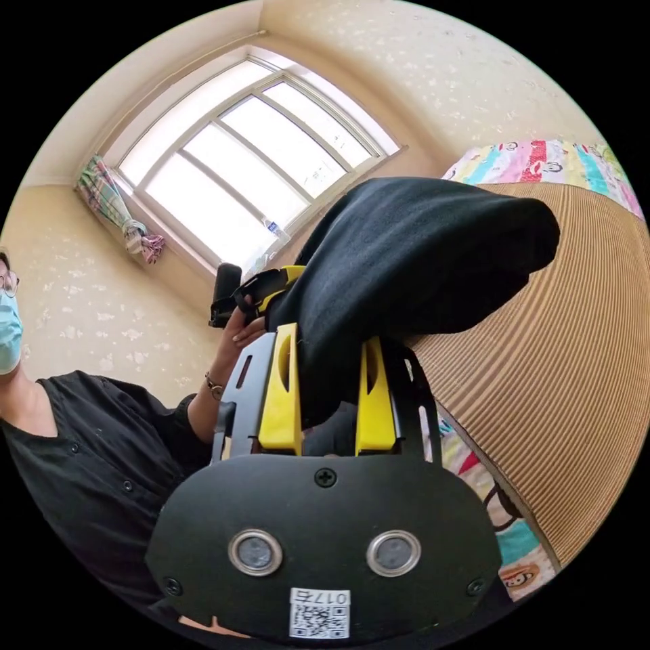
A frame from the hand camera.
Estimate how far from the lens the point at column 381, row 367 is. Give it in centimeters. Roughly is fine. about 9cm
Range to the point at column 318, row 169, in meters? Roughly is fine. about 1.02m
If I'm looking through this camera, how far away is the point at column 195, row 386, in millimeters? about 811mm
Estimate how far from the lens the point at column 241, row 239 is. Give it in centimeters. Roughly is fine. about 111cm
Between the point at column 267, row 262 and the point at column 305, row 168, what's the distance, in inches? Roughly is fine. about 28in
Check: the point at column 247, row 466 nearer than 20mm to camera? nope
